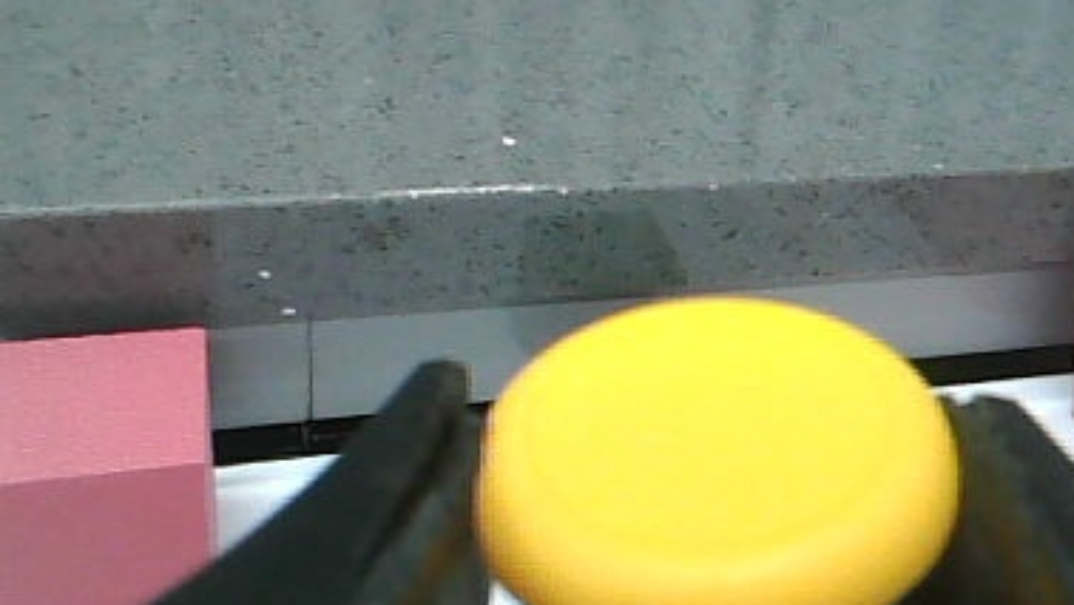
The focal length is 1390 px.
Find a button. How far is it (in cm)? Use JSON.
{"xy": [717, 484], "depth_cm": 10.2}
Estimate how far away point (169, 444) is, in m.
0.35
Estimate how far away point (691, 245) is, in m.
0.45
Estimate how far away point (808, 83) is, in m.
0.52
